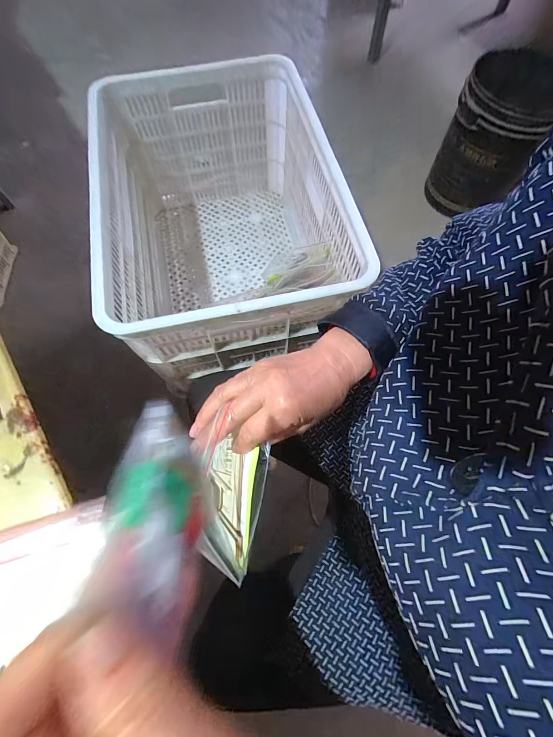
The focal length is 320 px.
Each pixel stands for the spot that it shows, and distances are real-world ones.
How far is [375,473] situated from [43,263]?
1376mm

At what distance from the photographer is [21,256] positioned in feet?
3.761

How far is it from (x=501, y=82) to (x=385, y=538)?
1.476 m

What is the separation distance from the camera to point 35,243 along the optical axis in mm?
1119

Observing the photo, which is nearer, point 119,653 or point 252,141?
point 119,653

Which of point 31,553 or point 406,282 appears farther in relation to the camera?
point 406,282

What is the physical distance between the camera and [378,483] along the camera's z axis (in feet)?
0.633

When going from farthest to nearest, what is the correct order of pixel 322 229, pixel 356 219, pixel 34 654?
pixel 322 229 → pixel 356 219 → pixel 34 654

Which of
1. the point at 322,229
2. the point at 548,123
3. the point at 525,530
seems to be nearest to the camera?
the point at 525,530

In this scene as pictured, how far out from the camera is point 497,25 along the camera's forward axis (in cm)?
182.9

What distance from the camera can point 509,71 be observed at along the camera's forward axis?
1027 millimetres

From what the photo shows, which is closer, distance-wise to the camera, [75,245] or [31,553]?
[31,553]

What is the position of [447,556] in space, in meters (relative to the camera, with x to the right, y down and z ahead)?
(0.082, 0.090, 0.154)

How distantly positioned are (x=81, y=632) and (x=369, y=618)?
0.385 m

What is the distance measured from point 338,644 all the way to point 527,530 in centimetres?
35.1

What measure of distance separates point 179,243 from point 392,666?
0.936 metres

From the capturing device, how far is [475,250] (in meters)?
0.215

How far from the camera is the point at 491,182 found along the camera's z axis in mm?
1147

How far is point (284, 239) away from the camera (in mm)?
877

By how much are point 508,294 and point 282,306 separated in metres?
0.303

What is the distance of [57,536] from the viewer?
0.240m

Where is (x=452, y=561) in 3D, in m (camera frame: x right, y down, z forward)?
(0.083, 0.091, 0.151)

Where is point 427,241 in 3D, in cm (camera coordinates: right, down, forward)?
(16.2, -13.6, 34.5)
